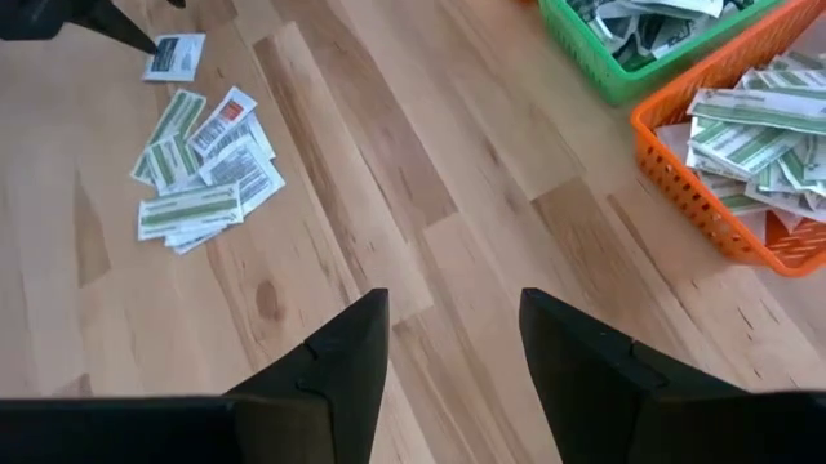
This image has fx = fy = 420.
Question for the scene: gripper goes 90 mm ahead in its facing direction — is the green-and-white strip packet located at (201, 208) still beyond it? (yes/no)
yes

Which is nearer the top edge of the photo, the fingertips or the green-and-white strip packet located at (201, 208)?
the green-and-white strip packet located at (201, 208)

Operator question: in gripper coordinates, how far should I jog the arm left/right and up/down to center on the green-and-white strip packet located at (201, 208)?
left by 183 mm; down by 41 mm

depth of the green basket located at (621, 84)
approximately 244 mm

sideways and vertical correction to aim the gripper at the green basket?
right by 108 mm; up by 52 mm

